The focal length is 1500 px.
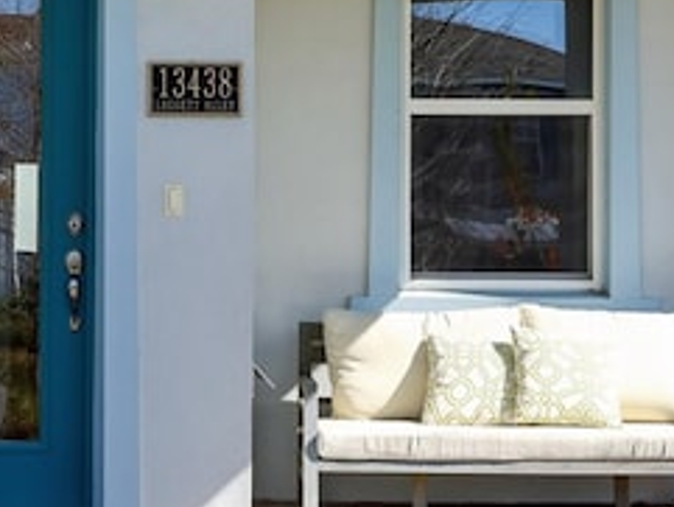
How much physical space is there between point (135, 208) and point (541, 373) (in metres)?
1.81

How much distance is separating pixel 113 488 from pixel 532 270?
234 cm

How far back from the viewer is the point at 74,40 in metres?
5.20

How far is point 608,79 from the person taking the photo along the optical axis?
21.2ft

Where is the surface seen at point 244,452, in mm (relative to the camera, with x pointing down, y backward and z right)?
(663, -5012, -309)

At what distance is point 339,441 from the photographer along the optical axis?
18.3ft

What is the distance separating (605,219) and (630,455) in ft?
3.92

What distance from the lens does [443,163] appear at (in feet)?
21.3

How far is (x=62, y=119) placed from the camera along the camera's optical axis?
5196 millimetres

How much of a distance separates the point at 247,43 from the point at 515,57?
1.90 m

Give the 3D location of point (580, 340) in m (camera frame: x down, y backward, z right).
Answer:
(0.34, -5.94, 0.95)

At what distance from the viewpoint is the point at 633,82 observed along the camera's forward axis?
643 centimetres

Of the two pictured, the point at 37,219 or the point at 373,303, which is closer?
the point at 37,219

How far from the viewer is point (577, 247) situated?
6.54 m

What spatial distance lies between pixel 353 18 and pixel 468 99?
0.61 m

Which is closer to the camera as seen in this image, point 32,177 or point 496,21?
point 32,177

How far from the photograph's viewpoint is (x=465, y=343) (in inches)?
235

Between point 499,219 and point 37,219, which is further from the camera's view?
point 499,219

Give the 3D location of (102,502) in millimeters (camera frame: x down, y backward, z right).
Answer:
(833, -4991, -786)

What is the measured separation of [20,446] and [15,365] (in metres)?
0.28

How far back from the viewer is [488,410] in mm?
5851
